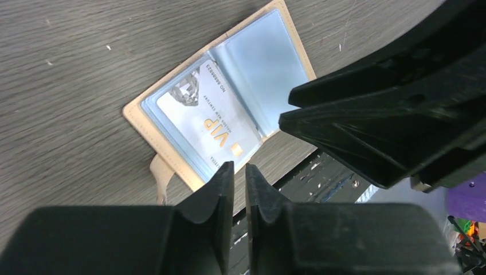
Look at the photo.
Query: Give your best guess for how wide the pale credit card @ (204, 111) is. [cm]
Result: Approx. 5.4 centimeters
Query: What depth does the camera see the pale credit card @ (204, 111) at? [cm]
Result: Approx. 19.8 centimeters
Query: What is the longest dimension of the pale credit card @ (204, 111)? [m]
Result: Approx. 0.090 meters
